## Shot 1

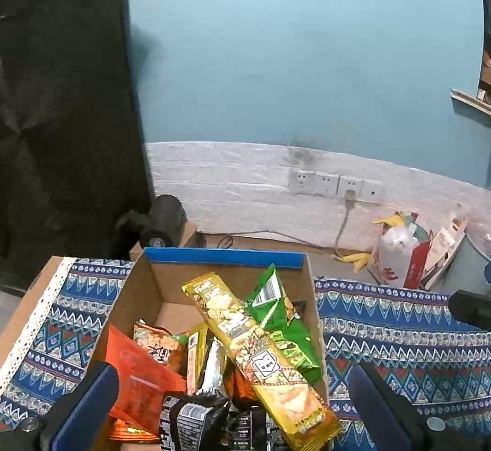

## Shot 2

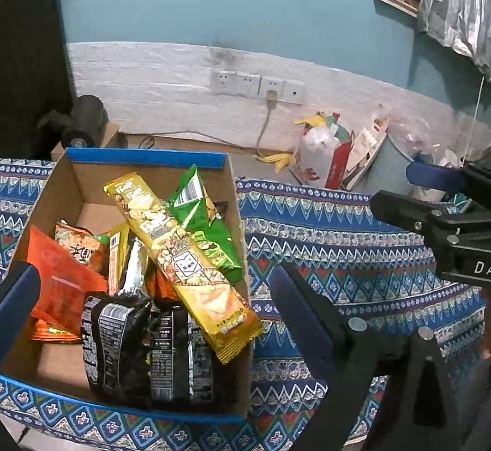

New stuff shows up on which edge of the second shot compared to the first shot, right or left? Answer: Right
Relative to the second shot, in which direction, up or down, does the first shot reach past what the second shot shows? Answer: Up
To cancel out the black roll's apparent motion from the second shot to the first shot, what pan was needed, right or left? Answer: Right
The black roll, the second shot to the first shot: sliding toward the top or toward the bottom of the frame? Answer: Toward the bottom
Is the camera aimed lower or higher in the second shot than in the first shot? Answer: Lower
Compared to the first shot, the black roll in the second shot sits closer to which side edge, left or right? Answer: Left
